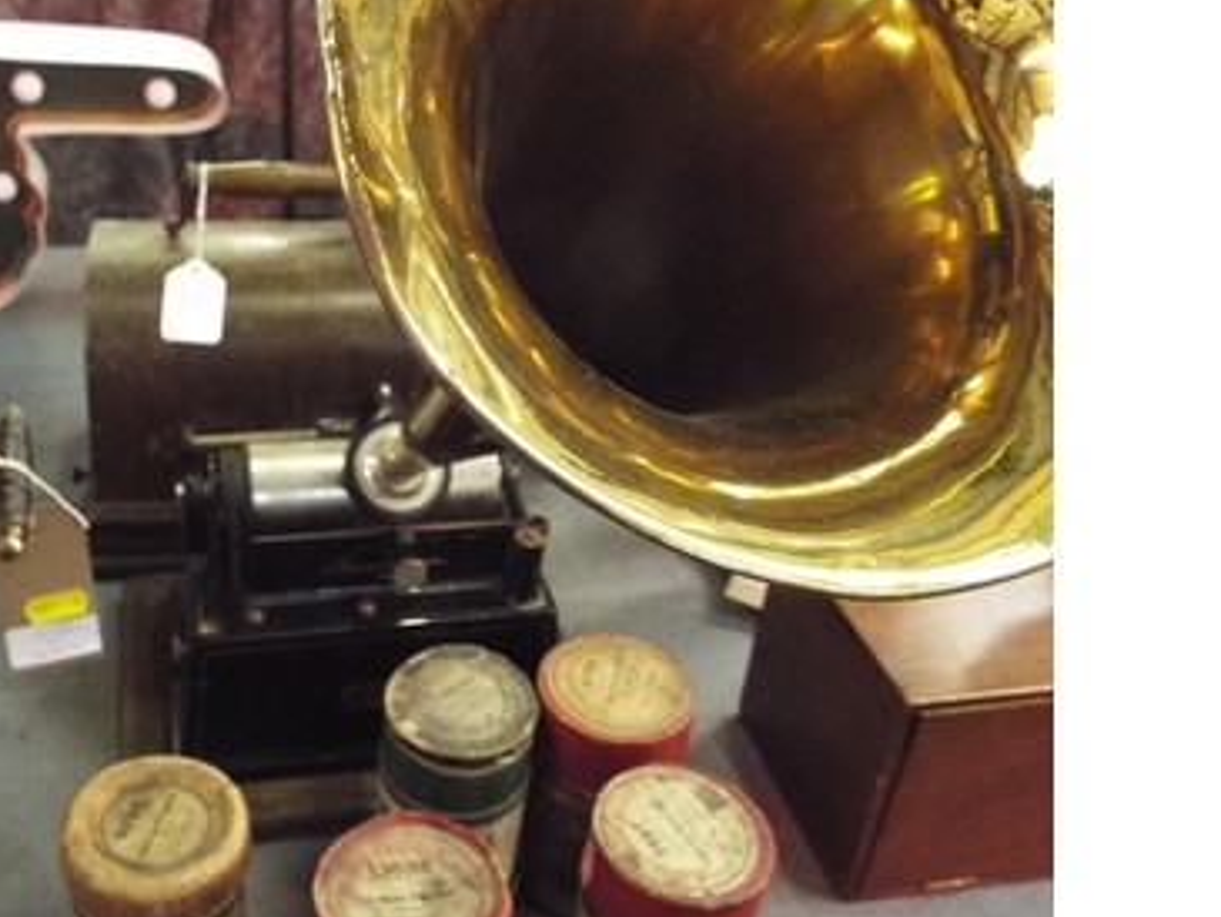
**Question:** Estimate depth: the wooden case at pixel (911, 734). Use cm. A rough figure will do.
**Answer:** Looks like 70 centimeters.

